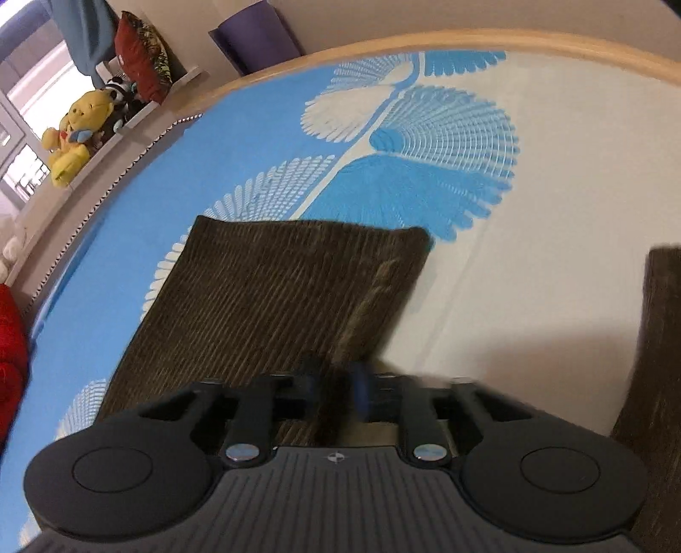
| depth at point (171, 353) | 20 cm |
| point (459, 289) distance to camera | 17 cm |
| depth to point (574, 306) | 13 cm |
| point (564, 308) distance from lens | 13 cm |
